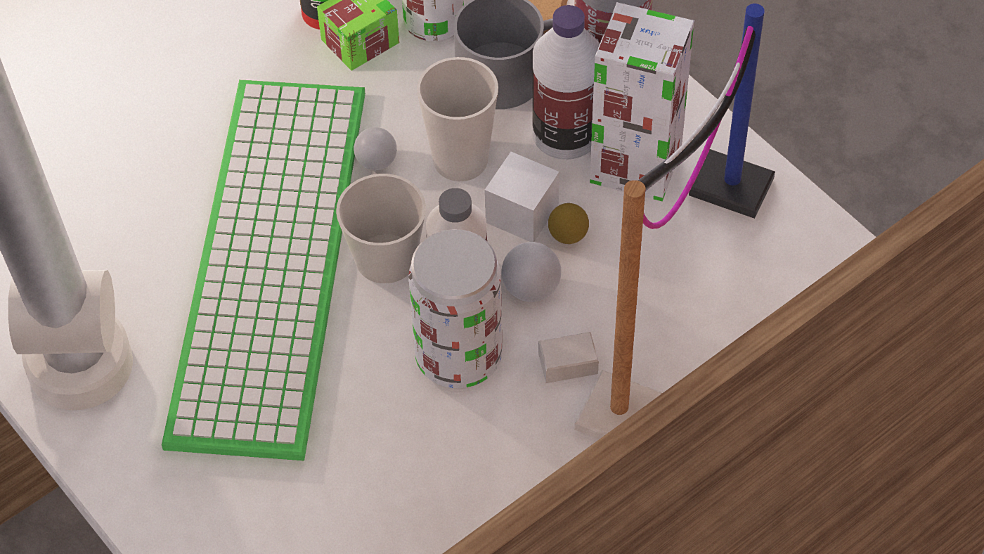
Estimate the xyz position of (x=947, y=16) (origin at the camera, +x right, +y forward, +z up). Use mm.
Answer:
(756, 3408, 433)

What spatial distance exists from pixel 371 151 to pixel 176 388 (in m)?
0.311

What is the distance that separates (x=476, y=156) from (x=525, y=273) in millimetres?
156

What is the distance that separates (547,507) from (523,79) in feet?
2.733

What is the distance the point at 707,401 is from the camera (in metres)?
1.362

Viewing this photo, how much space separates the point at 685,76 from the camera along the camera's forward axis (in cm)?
194.6

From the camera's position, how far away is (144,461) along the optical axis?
186.2 centimetres

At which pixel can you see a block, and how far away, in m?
(568,357), 1.891 m

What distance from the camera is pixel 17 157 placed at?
1.588 meters

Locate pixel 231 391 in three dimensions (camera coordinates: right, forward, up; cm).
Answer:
(-23.9, 188.4, -10.6)

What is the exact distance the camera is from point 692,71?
10.982 feet

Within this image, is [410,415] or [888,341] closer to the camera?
[888,341]

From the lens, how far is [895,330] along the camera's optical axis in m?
1.519

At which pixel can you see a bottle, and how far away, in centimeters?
(564, 86), 196.2 centimeters

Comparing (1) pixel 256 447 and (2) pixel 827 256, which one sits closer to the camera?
(1) pixel 256 447

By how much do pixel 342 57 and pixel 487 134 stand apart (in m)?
0.219

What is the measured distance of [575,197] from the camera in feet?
6.651

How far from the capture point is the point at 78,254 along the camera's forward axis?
6.550 ft
